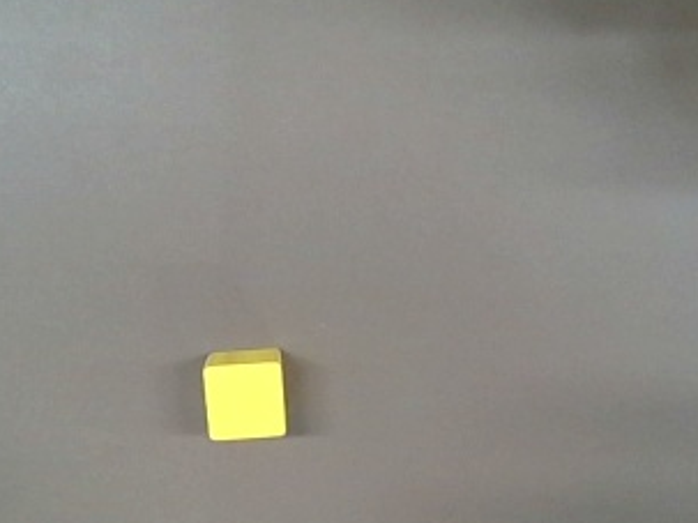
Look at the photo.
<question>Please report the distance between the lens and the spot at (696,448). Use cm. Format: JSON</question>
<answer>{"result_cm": 63.0}</answer>
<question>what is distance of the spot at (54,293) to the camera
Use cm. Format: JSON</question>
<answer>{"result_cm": 60.3}</answer>
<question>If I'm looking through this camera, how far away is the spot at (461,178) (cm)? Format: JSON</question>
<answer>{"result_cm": 60.5}</answer>
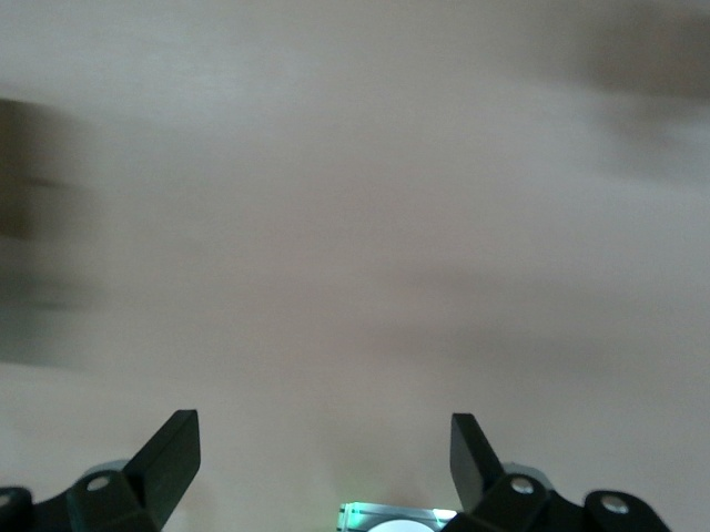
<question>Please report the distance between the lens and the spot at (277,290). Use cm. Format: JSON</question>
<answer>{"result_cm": 59.2}</answer>
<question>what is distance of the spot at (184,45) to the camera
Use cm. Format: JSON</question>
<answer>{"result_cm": 51.0}</answer>
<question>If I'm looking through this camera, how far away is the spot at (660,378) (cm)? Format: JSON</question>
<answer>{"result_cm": 63.9}</answer>
